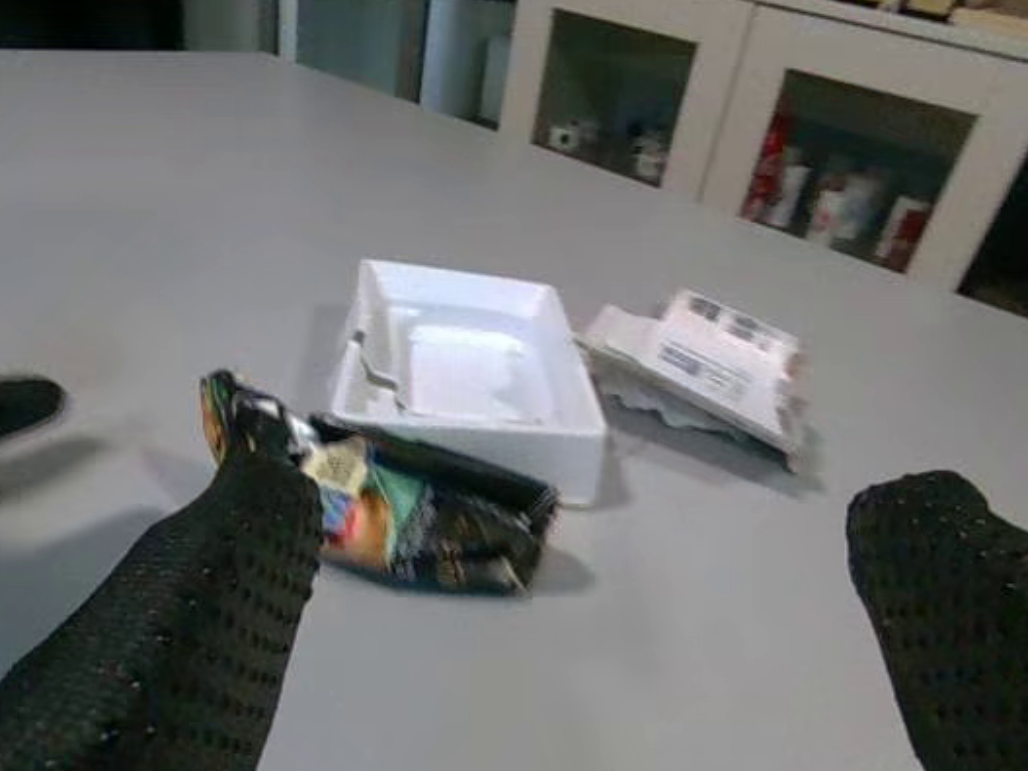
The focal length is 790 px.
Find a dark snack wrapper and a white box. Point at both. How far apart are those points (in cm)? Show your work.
Dark snack wrapper: at (418, 514), depth ≈ 24.8 cm
White box: at (461, 362), depth ≈ 38.2 cm
Offset across the image ≈ 6.1 cm
Depth offset = 38.2 − 24.8 = 13.4 cm
Straight-line distance = √(offset across the image² + depth offset²) = √(6.1² + 13.4²) = 14.7 cm
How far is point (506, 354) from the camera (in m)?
0.395
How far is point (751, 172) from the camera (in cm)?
103.3
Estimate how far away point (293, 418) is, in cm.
25.4
